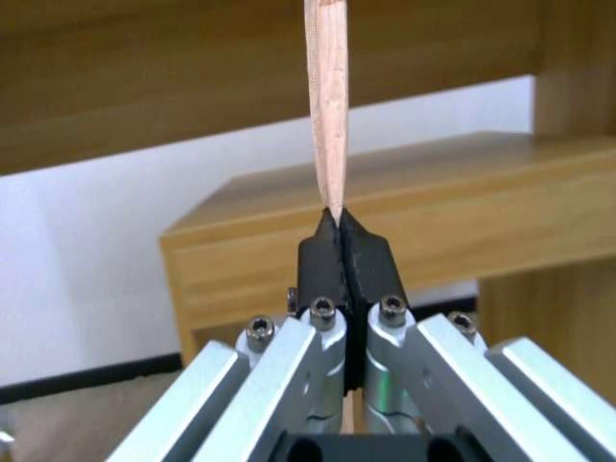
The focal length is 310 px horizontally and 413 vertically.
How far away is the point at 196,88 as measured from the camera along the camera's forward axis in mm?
611

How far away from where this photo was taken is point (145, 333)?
1009 mm

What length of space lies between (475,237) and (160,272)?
89.8 cm

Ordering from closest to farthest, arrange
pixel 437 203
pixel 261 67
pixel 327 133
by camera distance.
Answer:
pixel 327 133
pixel 437 203
pixel 261 67

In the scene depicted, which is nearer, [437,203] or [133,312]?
[437,203]

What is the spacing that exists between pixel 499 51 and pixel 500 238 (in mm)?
425

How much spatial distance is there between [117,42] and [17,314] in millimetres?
807

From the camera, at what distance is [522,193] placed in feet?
1.109

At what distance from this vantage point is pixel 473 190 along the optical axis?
0.336m

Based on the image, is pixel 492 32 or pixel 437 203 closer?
pixel 437 203

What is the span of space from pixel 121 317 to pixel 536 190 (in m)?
1.093

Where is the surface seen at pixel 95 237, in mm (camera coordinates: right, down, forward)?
(-632, 24, 940)

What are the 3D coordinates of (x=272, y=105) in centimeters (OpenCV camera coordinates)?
(-6.7, -18.2, 62.4)

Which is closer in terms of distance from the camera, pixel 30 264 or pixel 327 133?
pixel 327 133

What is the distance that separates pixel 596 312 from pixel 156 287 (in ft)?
3.443

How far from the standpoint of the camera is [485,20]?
23.93 inches

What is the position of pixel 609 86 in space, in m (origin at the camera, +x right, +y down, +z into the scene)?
(0.510, -0.177, 0.518)

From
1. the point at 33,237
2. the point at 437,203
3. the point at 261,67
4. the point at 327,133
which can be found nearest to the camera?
the point at 327,133

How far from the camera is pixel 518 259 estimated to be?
1.148 ft

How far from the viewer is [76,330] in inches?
39.05

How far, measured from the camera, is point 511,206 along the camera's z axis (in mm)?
340

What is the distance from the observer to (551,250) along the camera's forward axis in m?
0.349

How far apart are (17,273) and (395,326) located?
1241 millimetres
